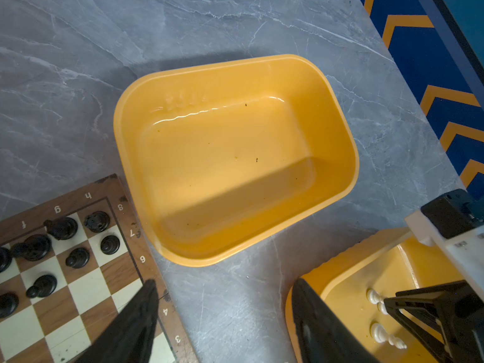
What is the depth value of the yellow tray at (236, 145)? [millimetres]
271mm.
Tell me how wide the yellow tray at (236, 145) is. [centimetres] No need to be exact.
16cm.
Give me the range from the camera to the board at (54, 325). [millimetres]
171mm.
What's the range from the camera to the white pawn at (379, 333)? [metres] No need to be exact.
0.26m.
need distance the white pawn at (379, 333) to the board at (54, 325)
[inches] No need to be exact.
14in.
